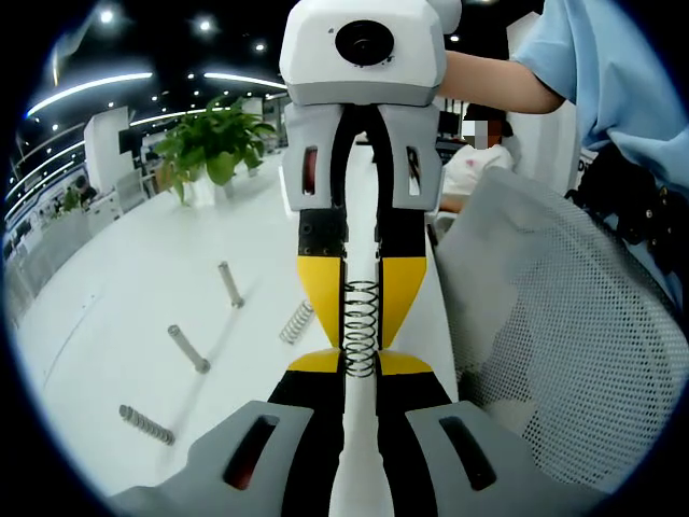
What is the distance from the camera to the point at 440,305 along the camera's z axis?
0.24m

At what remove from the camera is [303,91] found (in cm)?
8.9

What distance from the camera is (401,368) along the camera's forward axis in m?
0.09

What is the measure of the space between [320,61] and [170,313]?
31.4cm

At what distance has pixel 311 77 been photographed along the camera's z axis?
0.263ft

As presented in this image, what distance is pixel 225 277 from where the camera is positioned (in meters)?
0.22

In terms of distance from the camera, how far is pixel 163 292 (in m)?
0.25

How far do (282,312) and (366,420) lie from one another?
0.476 feet

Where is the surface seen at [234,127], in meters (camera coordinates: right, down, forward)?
(-0.303, -0.314, 0.458)

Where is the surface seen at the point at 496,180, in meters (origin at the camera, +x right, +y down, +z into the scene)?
(0.184, -0.091, 0.241)

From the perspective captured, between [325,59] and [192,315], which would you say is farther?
[192,315]

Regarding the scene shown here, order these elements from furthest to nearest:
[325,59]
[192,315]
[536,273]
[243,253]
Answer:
[243,253] > [192,315] > [536,273] > [325,59]

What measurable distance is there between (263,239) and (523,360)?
0.41 m

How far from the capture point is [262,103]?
4607mm

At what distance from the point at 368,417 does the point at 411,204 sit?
15.4cm

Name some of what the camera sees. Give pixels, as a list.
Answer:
- spring (361, 324)

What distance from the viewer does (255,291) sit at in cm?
26.5

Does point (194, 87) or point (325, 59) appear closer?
point (325, 59)
